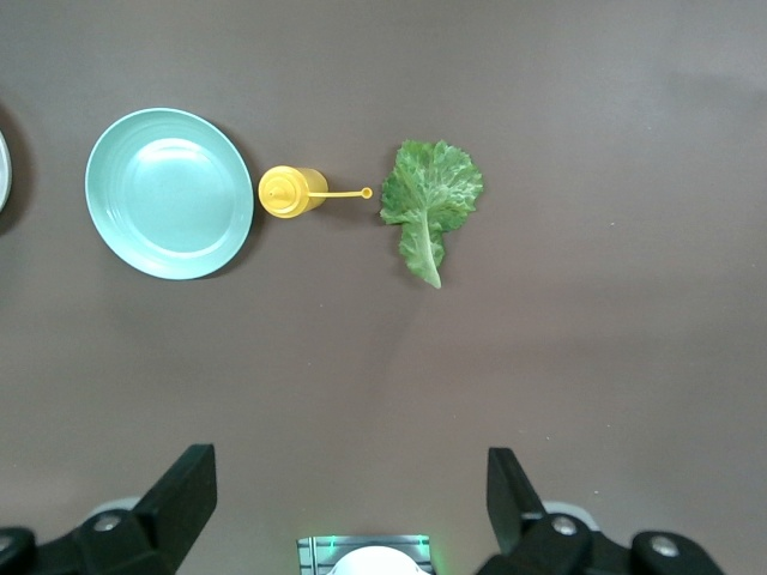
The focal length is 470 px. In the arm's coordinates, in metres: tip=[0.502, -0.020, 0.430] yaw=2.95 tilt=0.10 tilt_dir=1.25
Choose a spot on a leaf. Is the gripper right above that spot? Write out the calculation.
Leaf: pixel (430, 201)
Going straight down, the gripper lands at: (378, 264)
Offset right in the picture ≈ 0.062 m
Offset up in the picture ≈ 0.077 m
Picture right, in the arm's axes = (cos(yaw), sin(yaw)) = (cos(2.95), sin(2.95)) = (-0.982, 0.190)
Picture up, in the arm's axes = (-sin(yaw), cos(yaw)) = (-0.190, -0.982)
Move = offset right × picture right + offset up × picture up = 0.062 × (-0.982, 0.190) + 0.077 × (-0.190, -0.982) = (-0.076, -0.064) m
New position = tip + move = (0.502, -0.020) + (-0.076, -0.064) = (0.426, -0.084) m
Distance to move = √((-0.076)² + (-0.064)²) = 0.099 m
Lined up (within 0.02 m)? 0.099 ≥ 0.02, so no
